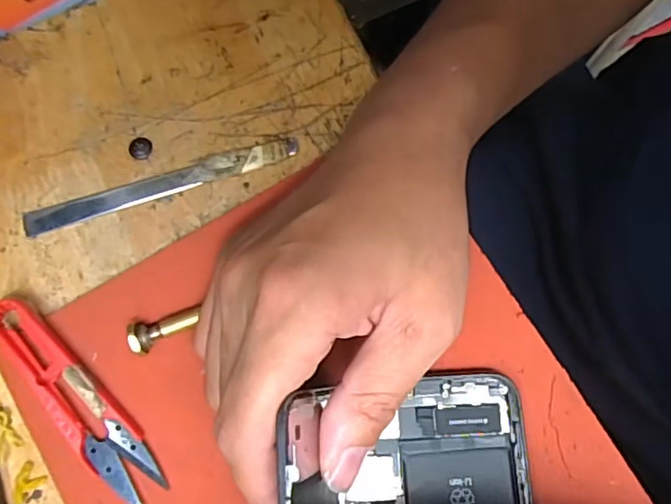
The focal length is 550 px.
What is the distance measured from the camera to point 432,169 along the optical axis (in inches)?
7.53

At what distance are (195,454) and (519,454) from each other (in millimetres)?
133

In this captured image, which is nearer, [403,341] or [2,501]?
[403,341]

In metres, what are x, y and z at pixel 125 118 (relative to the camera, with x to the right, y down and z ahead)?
(-0.100, -0.064, 0.262)

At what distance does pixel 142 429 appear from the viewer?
0.23 meters

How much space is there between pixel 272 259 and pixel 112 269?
0.370ft

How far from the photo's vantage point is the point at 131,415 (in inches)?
8.96

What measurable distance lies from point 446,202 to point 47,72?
0.672 feet

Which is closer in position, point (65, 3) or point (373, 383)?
point (373, 383)

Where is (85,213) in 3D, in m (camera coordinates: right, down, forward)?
(-0.114, -0.017, 0.252)

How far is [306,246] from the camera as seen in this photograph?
0.17m

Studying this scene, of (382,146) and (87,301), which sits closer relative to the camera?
(382,146)

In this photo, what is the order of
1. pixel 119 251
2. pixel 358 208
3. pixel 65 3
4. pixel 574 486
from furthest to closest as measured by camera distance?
pixel 65 3 > pixel 119 251 > pixel 574 486 > pixel 358 208

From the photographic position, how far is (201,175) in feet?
0.83

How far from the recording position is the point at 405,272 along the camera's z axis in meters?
0.17

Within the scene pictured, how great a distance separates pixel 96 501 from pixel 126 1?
0.756 ft

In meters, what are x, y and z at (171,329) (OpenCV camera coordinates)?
(-0.069, 0.032, 0.231)

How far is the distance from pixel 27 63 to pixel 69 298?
11.8 cm

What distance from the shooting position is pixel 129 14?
0.27 metres

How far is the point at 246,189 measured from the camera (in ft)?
0.84

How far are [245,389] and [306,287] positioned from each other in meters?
0.03

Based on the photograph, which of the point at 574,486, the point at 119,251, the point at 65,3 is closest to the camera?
the point at 574,486

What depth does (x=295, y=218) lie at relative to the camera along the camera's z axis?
181 millimetres
